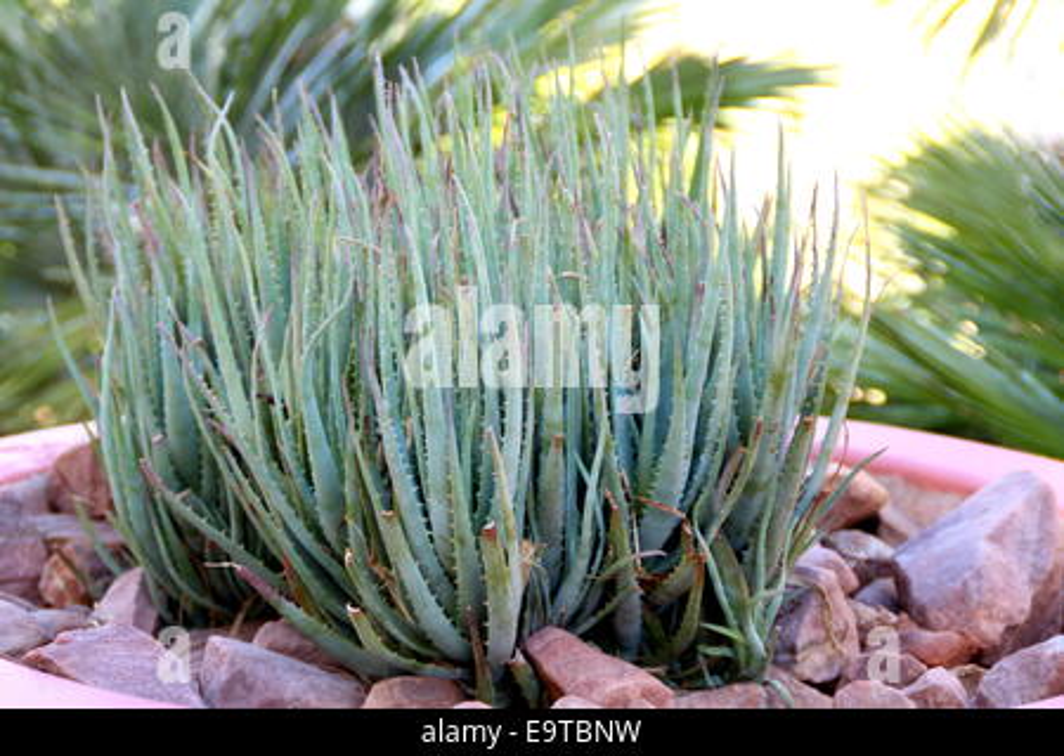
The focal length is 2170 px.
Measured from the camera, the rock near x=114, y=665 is 118.8 centimeters away.
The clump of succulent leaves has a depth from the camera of 116.9 centimeters.
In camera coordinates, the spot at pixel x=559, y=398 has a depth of 114.4 centimeters.
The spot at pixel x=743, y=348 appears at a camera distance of 124.2 centimeters.
